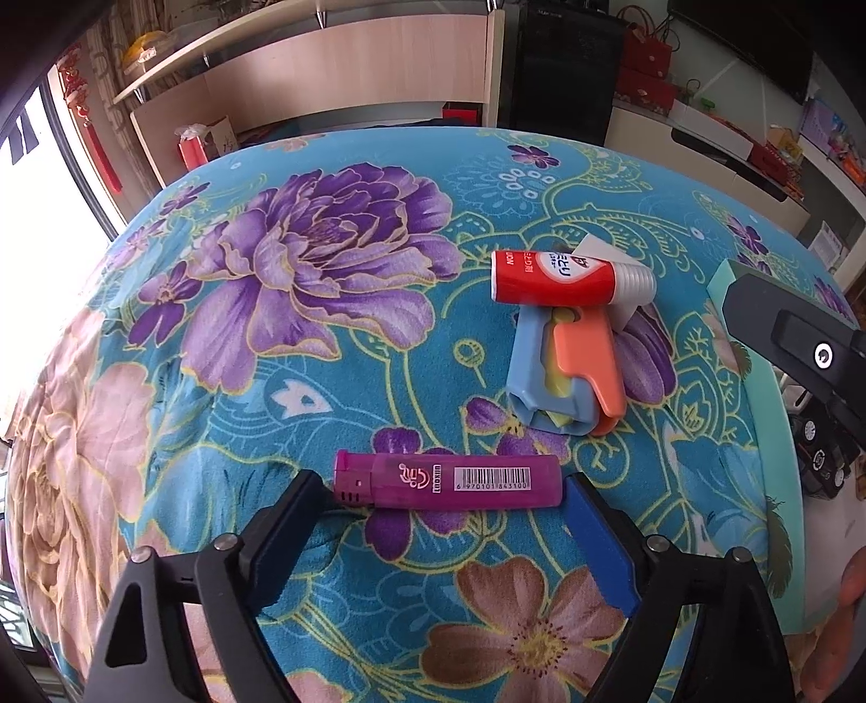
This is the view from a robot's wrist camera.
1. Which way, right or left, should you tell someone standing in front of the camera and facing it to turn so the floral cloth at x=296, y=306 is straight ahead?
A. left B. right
B
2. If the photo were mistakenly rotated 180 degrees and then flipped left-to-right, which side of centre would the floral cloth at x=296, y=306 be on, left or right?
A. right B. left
B
